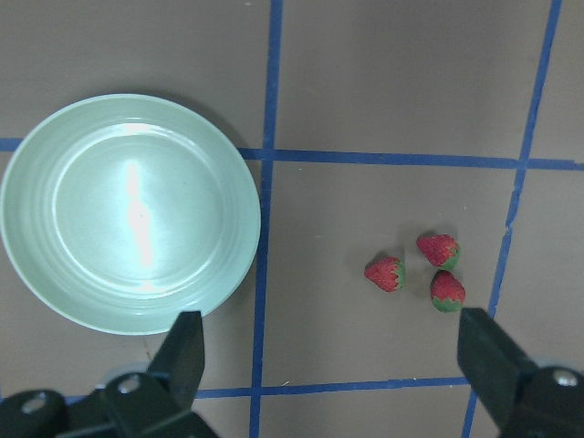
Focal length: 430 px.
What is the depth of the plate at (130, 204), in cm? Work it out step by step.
True size ≈ 19.7 cm
Edge pixels: (130, 94), (130, 333)
Apparent size = 333 - 94 = 239 px
Depth = focal length · true size / apparent size = 430 · 19.7 / 239 = 35.4 cm
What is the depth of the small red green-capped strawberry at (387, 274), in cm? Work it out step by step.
True size ≈ 3.1 cm
Edge pixels: (373, 282), (404, 267)
Apparent size = √((404 - 373)² + (282 - 267)²) = 34 px
Depth = focal length · true size / apparent size = 430 · 3.1 / 34 = 39.2 cm
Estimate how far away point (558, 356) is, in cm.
47.3
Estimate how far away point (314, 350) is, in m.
0.42
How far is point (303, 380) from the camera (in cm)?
43.3
